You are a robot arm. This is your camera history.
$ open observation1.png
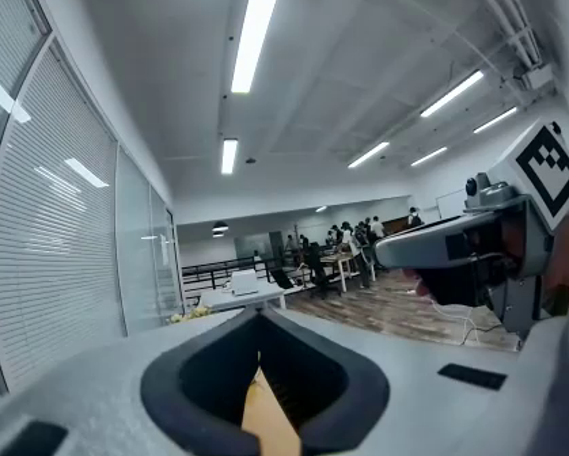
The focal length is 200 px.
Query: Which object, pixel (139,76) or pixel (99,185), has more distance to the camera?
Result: Pixel (139,76) is further.
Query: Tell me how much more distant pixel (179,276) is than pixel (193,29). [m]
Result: Roughly 2.81 meters.
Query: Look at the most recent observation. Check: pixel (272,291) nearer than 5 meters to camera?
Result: yes
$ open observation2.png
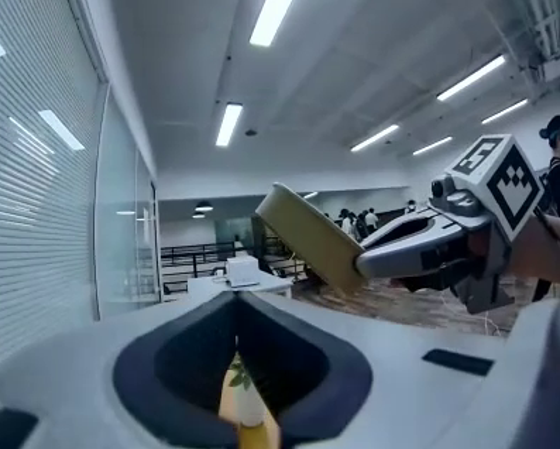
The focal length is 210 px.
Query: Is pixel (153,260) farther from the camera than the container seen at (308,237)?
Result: yes
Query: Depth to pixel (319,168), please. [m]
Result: That's 5.61 meters.
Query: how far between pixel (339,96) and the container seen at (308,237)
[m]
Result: I get 4.67 meters.
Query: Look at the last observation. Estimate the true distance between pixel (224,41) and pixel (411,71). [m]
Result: The distance is about 3.50 meters.
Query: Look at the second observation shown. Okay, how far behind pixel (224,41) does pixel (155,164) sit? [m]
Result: 1.84 meters behind.
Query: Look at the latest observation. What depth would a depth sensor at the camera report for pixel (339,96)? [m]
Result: 3.92 meters from the camera.
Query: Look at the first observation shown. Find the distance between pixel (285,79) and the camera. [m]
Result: It's roughly 2.80 meters from the lens.
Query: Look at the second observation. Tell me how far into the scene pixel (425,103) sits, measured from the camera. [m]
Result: Pixel (425,103) sits about 4.41 meters away.
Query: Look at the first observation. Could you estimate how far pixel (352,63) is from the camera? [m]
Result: Roughly 2.64 meters from the viewpoint.
